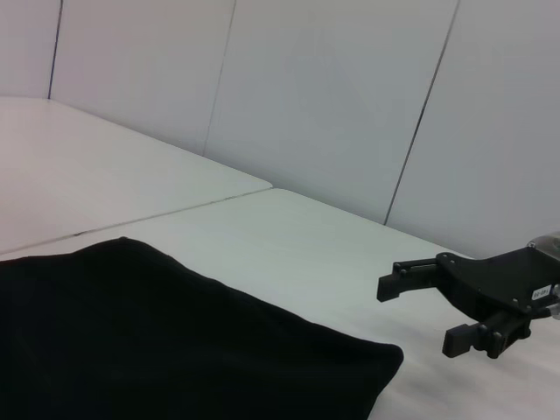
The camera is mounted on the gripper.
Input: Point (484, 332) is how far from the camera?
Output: 13.9 inches
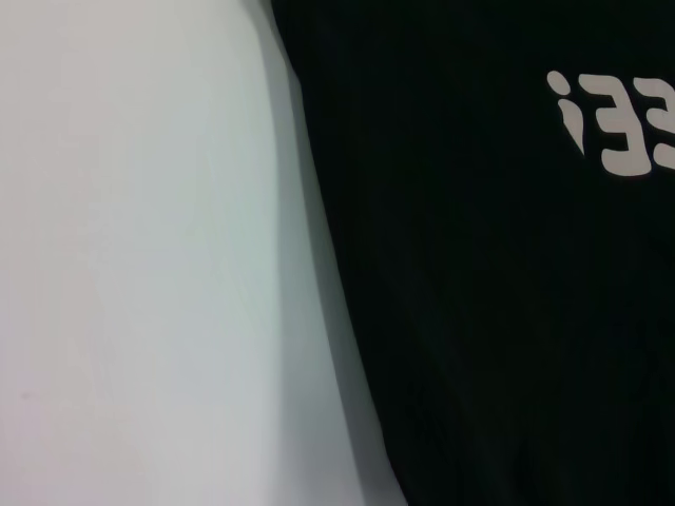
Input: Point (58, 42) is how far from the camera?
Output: 7.9 inches
